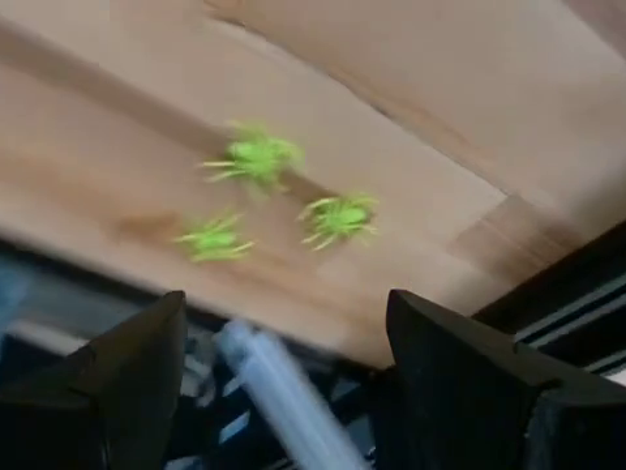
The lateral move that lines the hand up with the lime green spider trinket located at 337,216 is 2.4 centimetres right.
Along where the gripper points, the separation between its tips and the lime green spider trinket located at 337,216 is 7.1 centimetres.
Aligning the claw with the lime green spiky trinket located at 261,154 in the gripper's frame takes 0.8 centimetres left and 2.9 centimetres up.
